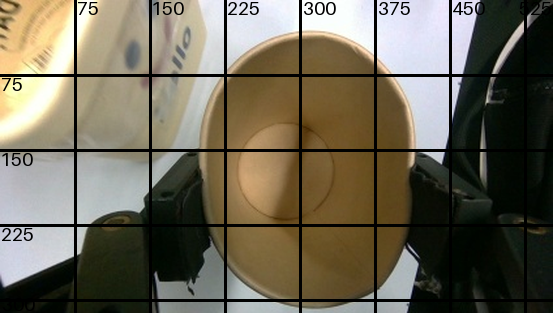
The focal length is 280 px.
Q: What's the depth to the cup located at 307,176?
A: 15.4 cm
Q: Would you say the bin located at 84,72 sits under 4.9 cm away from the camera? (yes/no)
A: No
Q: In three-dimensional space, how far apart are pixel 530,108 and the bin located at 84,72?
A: 32.9 cm
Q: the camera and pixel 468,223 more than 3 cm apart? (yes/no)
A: Yes
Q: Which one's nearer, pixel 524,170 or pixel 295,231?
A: Pixel 295,231
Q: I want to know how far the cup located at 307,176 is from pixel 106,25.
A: 11.3 cm
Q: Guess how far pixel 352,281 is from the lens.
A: 8.5 cm
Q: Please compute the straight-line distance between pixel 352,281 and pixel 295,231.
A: 5.0 cm
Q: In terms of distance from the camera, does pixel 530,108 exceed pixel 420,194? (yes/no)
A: Yes
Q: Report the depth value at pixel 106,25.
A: 10.8 cm
